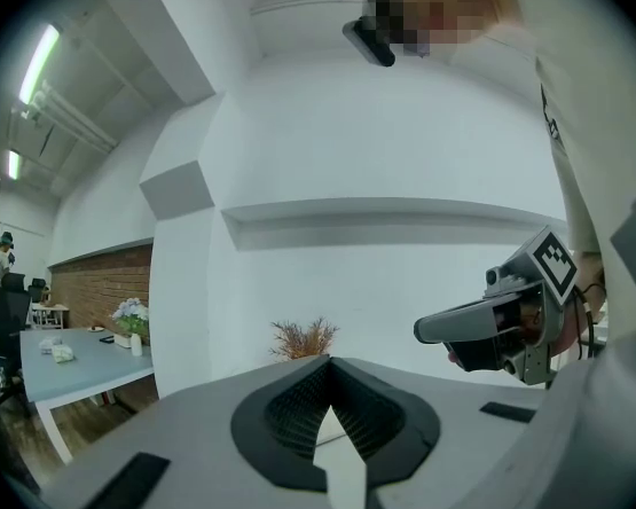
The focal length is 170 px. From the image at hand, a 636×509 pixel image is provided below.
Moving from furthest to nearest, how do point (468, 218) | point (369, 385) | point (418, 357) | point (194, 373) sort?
point (468, 218)
point (418, 357)
point (194, 373)
point (369, 385)

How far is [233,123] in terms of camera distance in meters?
0.749

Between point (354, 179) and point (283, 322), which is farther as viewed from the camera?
point (283, 322)

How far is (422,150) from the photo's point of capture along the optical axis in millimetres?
639

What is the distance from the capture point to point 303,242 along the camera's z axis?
79.3 cm

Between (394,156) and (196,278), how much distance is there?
3.118 ft

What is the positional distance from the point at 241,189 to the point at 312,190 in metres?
0.312

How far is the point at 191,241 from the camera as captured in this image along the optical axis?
657 mm

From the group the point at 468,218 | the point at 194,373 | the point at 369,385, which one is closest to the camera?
the point at 369,385

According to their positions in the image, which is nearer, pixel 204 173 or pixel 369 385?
pixel 369 385

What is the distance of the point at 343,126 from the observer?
70.3cm

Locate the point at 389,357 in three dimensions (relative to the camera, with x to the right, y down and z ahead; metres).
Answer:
(0.309, 0.451, 0.646)

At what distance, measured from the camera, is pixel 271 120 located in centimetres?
76.8

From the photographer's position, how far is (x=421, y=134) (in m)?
0.655

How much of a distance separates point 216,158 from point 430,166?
91.7 centimetres

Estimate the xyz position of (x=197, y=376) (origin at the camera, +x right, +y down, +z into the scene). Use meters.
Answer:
(-0.502, 0.482, 0.535)

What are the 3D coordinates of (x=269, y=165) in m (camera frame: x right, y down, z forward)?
(-0.211, -0.387, 0.709)

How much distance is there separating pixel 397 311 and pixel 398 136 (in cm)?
78.9

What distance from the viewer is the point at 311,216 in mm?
806

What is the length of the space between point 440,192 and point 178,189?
1098 millimetres

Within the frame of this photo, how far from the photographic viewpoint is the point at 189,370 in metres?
0.544

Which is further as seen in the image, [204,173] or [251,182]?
[251,182]

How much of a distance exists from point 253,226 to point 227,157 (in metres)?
0.357
